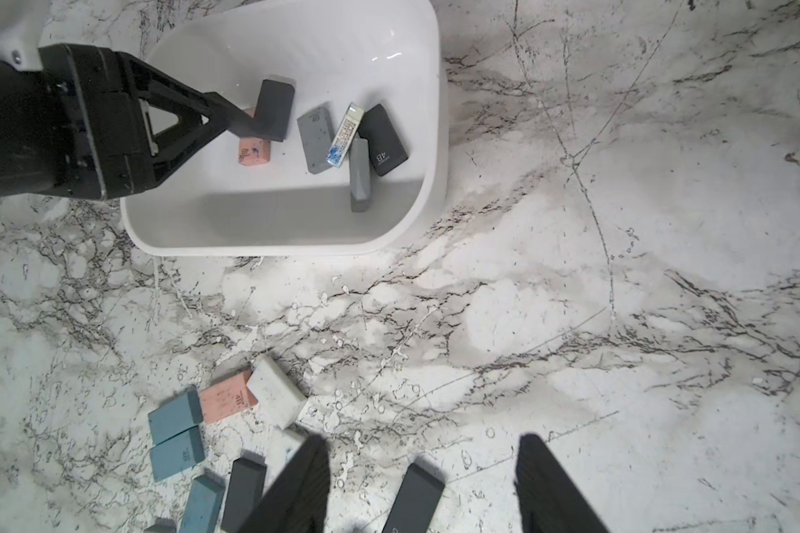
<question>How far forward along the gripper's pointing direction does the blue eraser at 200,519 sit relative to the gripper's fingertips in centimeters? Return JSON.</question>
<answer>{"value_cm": 11.9}</answer>
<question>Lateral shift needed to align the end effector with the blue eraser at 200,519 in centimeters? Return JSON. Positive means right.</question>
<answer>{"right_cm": -17.0}</answer>
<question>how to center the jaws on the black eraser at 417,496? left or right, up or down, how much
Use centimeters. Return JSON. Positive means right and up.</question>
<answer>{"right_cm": -0.6, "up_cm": -16.7}</answer>
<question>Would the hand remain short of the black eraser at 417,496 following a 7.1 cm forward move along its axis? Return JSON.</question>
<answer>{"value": true}</answer>
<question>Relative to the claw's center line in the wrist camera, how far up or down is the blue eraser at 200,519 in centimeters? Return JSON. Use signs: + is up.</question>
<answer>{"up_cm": -22.8}</answer>
